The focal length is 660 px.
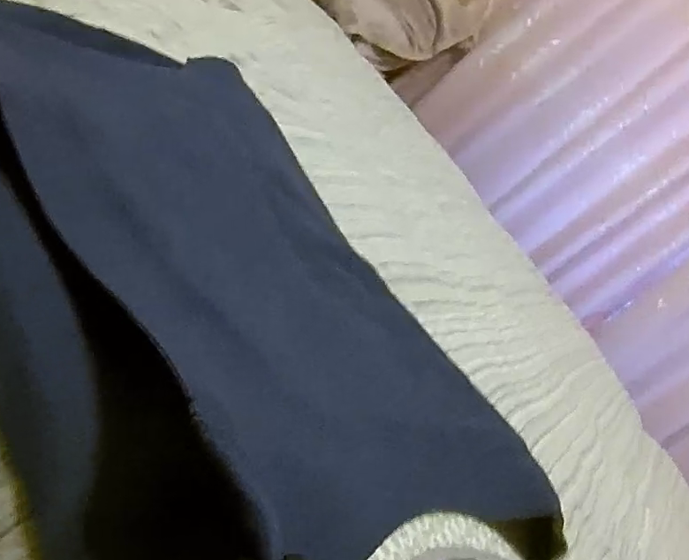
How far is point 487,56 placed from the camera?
2.353m

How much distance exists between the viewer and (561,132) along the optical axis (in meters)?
2.198

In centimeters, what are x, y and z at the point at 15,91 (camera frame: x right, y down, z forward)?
(-13.1, -8.4, 23.9)

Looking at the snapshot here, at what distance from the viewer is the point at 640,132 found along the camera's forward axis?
2072 mm

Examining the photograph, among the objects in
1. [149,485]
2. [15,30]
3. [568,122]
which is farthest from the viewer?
[568,122]

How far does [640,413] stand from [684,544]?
1028mm

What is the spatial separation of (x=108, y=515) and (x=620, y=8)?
2.507 metres

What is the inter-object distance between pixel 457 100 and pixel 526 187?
43.5 cm

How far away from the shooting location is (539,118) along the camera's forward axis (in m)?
2.242

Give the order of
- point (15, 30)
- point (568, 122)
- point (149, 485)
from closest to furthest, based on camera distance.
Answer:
point (149, 485)
point (15, 30)
point (568, 122)

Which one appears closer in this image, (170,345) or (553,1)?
(170,345)

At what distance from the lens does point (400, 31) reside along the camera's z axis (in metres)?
2.281

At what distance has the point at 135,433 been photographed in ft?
0.578

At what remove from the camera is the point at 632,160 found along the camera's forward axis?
2073 millimetres

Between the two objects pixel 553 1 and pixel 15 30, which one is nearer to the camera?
pixel 15 30

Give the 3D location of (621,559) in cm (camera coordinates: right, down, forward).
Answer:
(30.9, 28.5, 61.9)

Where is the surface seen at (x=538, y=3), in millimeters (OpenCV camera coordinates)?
(743, -1078, 2272)

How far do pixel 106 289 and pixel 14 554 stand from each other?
0.292 feet

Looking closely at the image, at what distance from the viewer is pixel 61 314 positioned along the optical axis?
0.186 m

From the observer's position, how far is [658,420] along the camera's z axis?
1894 millimetres

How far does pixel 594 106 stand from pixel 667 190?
390 mm

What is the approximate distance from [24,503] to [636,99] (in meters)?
2.340

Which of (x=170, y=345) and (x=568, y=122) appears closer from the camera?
(x=170, y=345)
